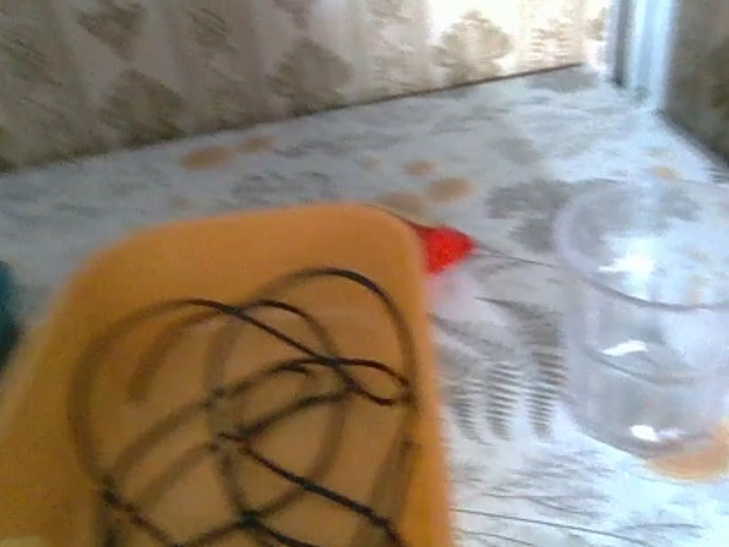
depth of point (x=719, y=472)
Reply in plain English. The depth is 0.266 m.
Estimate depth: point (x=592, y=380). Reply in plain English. Maybe 0.266 m.
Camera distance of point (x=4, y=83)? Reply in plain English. It's 0.553 m away.
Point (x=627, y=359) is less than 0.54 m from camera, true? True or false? True
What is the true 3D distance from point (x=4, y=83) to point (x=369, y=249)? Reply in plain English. About 0.387 m apart.
